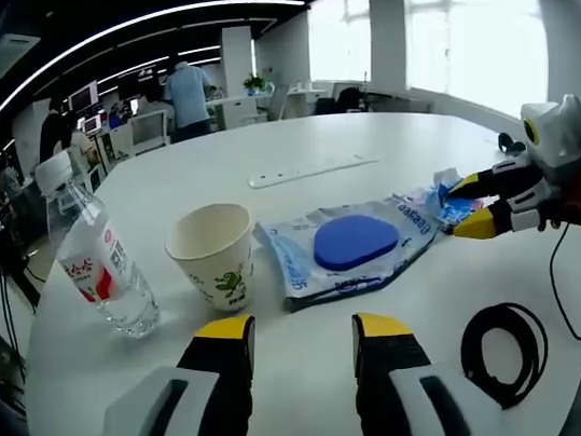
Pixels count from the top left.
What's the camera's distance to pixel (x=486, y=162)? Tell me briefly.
Looks like 0.51 m.

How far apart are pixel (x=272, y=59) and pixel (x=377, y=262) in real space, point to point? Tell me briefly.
approx 6.33 m

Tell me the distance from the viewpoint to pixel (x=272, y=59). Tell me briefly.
4.94 m.

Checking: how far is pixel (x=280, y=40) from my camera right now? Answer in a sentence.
I'd estimate 4.29 m.

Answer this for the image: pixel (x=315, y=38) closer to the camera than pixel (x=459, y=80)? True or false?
false

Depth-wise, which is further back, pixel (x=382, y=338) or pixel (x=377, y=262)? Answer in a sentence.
Pixel (x=377, y=262) is more distant.

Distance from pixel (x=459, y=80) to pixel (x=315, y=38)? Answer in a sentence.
I get 3.00 m.

